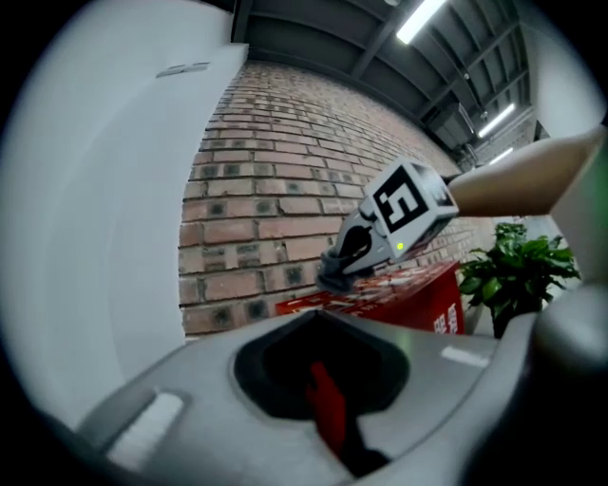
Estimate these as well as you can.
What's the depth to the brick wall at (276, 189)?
It's about 14.5in away.
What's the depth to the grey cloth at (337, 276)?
It's about 9.6in away.
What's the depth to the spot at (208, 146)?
It's about 13.4in away.
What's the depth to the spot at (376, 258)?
It's about 7.5in away.
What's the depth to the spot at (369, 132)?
It's about 28.3in away.
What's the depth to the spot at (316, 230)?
It's about 14.6in away.
